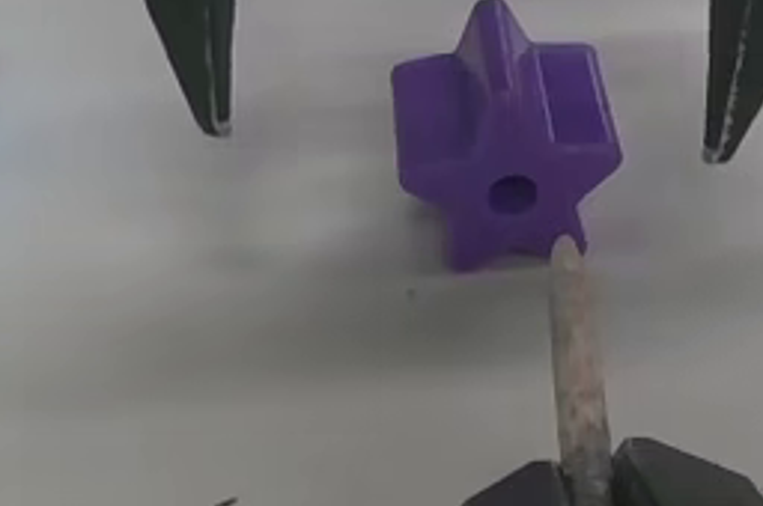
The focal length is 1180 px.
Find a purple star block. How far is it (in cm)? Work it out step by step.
Position in the image: (508, 129)
Endpoints: (474, 9), (532, 261)
Span in pixels = √((532 − 474)² + (261 − 9)²) = 259 px
True span ≈ 3.9 cm
Depth = focal length × true span / span in pixels = 1180 × 3.9 / 259 = 17.8 cm
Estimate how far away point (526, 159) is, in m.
0.168
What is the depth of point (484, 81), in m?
0.167
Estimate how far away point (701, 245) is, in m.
0.183
